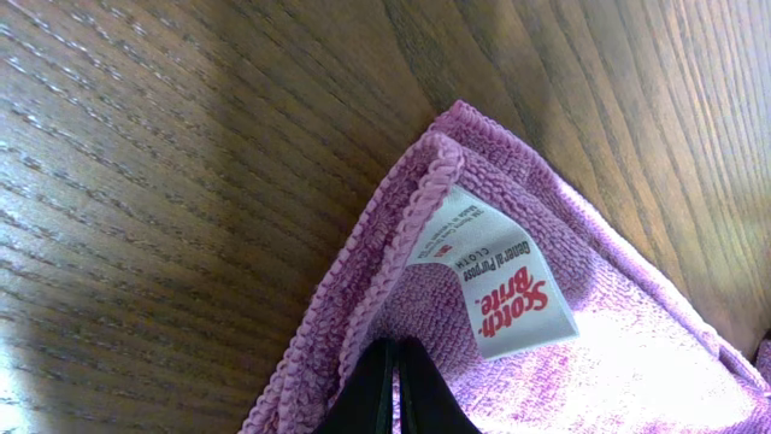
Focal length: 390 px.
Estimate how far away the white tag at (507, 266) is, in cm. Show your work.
True size ≈ 2.4 cm
Edge pixels: (464, 304), (535, 243)
Size in pixels = √((535 - 464)² + (304 - 243)²) = 94 px
Distance from the camera = focal length × true size / size in pixels = 390 × 2.4 / 94 = 10.0 cm
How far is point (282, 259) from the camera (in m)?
0.081
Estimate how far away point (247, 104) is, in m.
0.070
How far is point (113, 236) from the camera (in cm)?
6.4
